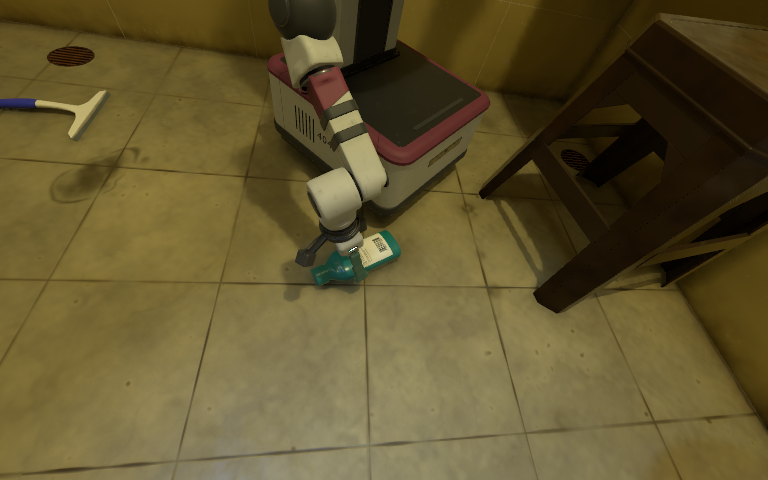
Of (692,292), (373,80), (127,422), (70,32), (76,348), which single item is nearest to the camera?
(127,422)

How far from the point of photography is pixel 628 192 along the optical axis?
100.4 cm

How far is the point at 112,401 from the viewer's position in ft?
1.623

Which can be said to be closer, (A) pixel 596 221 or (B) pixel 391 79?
(A) pixel 596 221

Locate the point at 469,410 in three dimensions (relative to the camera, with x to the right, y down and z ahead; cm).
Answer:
(16.4, 32.7, 58.3)

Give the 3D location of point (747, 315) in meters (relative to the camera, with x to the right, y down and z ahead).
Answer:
(0.847, 0.176, 0.709)

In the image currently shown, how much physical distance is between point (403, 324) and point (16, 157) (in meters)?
0.964

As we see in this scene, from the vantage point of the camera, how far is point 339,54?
423mm

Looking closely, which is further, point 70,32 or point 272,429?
point 70,32

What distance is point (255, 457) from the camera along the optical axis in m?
0.489

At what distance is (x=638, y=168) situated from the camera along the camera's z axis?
38.38 inches

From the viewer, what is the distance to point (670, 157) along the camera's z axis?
49.5 cm

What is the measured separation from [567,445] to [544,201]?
25.43 inches

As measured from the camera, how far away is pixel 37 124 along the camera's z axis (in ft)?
2.499

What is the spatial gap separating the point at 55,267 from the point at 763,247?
1.497 meters

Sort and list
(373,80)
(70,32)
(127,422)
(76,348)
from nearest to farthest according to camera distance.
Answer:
(127,422) < (76,348) < (373,80) < (70,32)

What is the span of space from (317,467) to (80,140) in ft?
3.063

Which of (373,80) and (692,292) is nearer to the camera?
(373,80)

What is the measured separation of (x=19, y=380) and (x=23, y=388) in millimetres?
16

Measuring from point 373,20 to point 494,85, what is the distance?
764 mm

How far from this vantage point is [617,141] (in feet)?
2.922

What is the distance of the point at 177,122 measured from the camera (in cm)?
85.0

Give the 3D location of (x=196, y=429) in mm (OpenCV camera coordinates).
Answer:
(-305, 308, 494)
